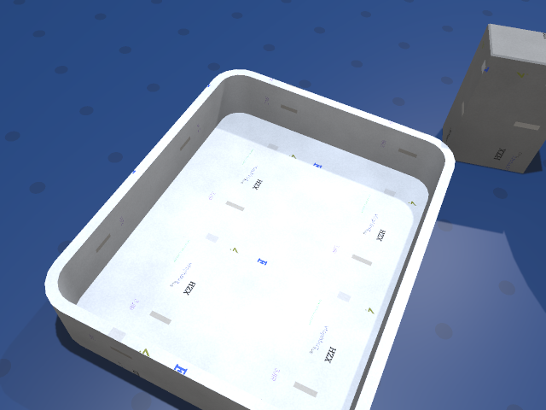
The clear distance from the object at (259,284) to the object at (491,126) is 24 mm.
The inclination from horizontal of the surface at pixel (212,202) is 0°.
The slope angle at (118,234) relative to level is 90°.
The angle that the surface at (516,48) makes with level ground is 0°.
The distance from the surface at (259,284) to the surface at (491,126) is 160 mm.
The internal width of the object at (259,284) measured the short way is 133 mm.
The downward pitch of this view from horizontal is 53°.
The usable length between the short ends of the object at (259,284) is 163 mm.
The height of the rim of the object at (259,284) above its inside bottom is 30 mm.
